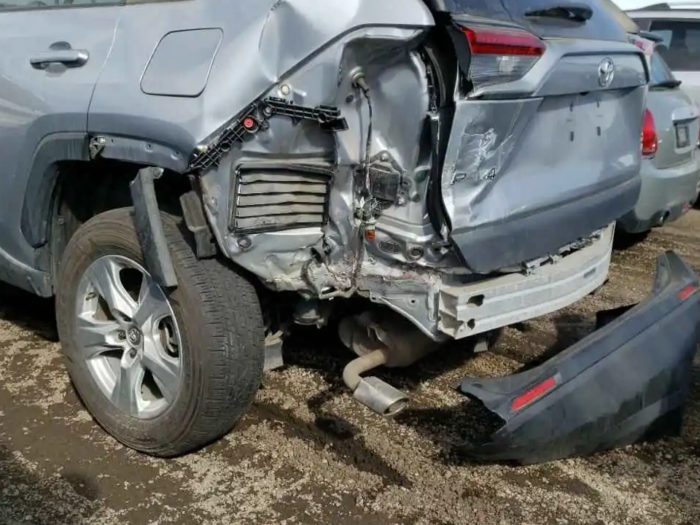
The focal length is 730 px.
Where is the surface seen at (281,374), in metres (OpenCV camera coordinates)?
(-0.32, 0.53, 3.49)

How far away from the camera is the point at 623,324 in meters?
2.81

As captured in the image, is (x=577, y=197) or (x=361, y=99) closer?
(x=361, y=99)

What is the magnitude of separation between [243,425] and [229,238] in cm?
99

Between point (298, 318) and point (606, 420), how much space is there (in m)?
1.18

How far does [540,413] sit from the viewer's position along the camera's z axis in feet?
7.71

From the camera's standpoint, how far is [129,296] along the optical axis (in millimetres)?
2817

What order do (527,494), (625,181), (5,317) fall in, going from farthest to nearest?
1. (5,317)
2. (625,181)
3. (527,494)

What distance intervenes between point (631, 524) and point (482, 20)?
1.75 meters

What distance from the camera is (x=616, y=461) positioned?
2831 mm

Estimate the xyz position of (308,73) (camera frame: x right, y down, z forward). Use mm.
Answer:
(-128, -584, 2275)

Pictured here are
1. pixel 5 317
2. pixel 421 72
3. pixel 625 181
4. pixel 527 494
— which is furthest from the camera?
pixel 5 317

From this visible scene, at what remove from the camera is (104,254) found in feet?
9.14

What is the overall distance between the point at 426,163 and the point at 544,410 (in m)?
0.89

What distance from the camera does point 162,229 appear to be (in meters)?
2.51

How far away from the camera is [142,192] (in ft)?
8.14

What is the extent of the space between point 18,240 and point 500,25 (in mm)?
2143

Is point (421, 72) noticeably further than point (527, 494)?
No

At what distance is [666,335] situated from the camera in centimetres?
285

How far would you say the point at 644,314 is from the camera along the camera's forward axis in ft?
9.50

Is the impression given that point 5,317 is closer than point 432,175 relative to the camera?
No

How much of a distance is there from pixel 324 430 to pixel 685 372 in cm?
147

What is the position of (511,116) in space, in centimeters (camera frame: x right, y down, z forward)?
(52, -47, 234)
